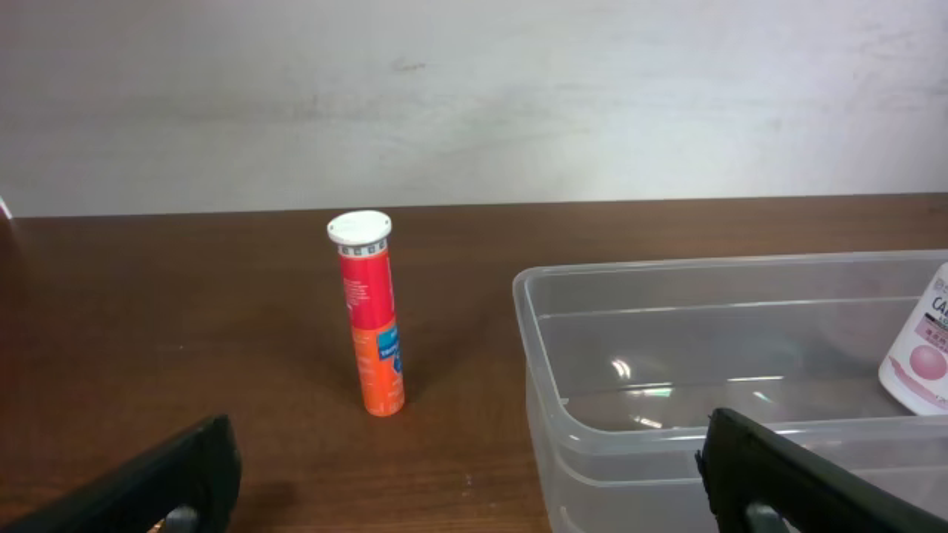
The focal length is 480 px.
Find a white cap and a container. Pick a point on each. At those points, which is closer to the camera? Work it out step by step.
White cap: at (357, 228), depth ≈ 26.3 cm
Container: at (667, 339), depth ≈ 32.3 cm
Depths: 26.3 < 32.3
Answer: white cap
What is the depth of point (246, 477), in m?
0.284
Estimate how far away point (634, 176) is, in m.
0.632
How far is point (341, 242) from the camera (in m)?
0.257
